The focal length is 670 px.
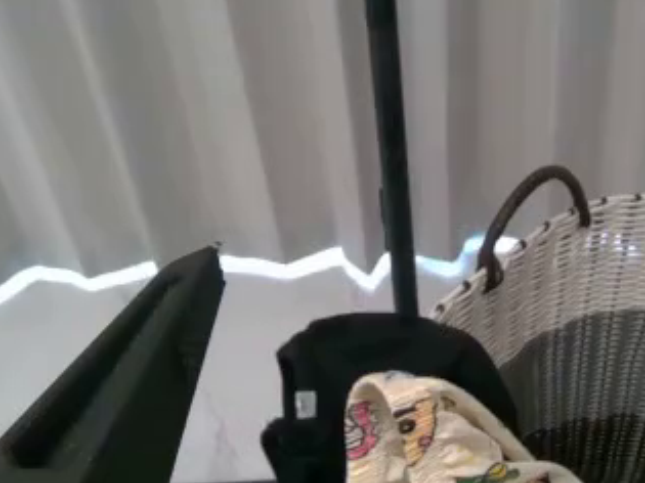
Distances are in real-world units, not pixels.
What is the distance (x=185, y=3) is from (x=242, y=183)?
334 millimetres

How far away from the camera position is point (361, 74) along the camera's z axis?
1170 mm

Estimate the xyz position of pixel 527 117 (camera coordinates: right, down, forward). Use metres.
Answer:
(0.380, -0.231, 1.200)

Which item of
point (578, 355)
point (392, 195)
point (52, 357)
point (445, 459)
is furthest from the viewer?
point (52, 357)

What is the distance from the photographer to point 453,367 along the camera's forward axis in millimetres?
445

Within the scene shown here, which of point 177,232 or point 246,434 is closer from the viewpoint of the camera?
point 246,434

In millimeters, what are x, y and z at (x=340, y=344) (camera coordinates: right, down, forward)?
(13, 70, 449)

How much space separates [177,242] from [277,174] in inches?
10.14

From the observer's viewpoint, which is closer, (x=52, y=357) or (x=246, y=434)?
(x=246, y=434)

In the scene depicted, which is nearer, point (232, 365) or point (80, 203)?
point (232, 365)

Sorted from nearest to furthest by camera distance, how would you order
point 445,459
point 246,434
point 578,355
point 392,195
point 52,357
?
point 445,459
point 392,195
point 578,355
point 246,434
point 52,357

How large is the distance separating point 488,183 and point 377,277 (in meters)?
0.290

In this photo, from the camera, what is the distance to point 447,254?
1.328 m

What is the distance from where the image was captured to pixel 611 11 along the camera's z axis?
1086 mm

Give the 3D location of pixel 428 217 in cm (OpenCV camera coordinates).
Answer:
(21.3, -4.7, 130.5)

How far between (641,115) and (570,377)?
0.676 meters

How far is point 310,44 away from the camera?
1170mm

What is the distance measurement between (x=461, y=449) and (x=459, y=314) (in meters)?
0.220

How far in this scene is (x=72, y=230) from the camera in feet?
4.592

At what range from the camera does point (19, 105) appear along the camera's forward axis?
50.13 inches

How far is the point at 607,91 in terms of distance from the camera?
1158mm

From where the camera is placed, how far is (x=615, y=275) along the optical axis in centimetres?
66.6

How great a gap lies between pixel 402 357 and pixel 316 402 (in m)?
0.066
